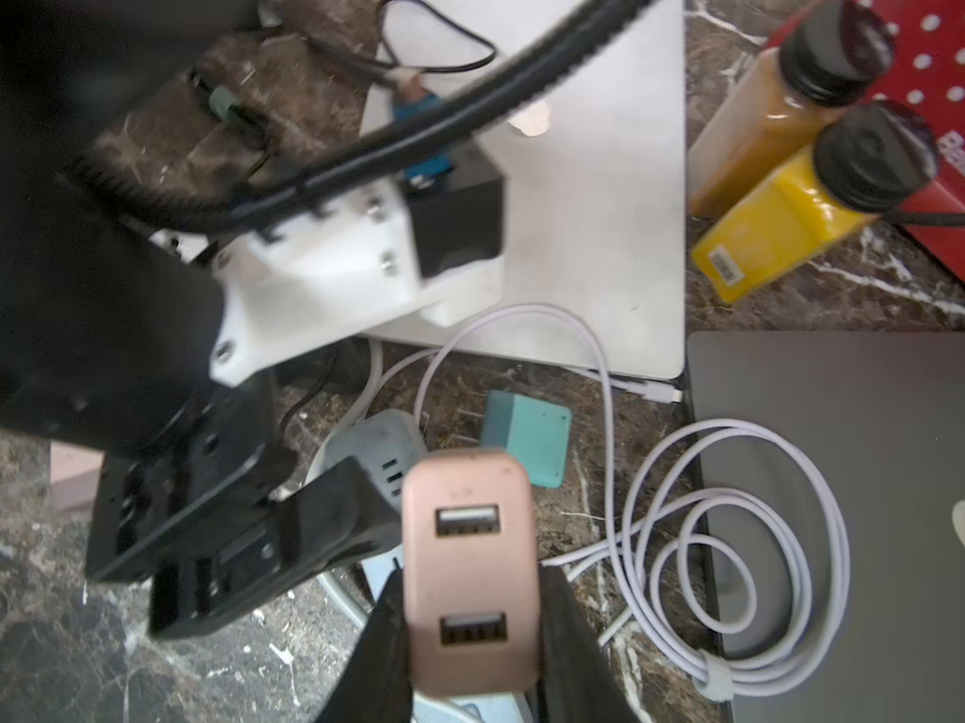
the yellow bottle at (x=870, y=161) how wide approx. 1.6 inches
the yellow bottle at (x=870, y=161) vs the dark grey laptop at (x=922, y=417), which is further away the dark grey laptop
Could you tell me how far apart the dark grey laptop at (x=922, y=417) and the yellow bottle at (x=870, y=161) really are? approx. 6.5 inches
